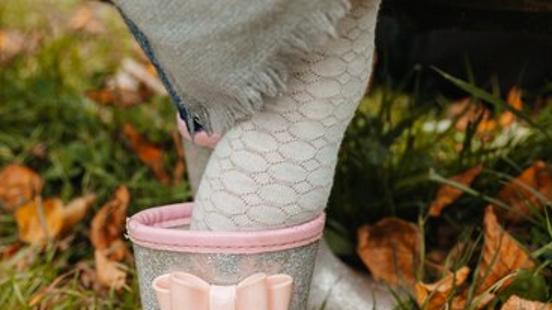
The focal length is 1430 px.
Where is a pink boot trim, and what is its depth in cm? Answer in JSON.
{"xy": [229, 243], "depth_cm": 81.3}
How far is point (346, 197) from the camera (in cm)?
110.3
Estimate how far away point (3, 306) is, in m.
1.038
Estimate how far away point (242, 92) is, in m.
0.771
